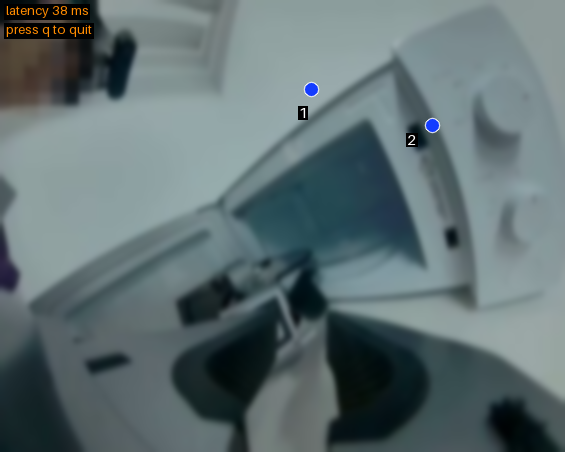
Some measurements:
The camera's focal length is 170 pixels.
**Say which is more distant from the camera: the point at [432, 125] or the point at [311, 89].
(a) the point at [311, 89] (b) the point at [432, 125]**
(a) the point at [311, 89]

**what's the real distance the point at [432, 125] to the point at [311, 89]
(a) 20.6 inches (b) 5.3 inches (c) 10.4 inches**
(a) 20.6 inches

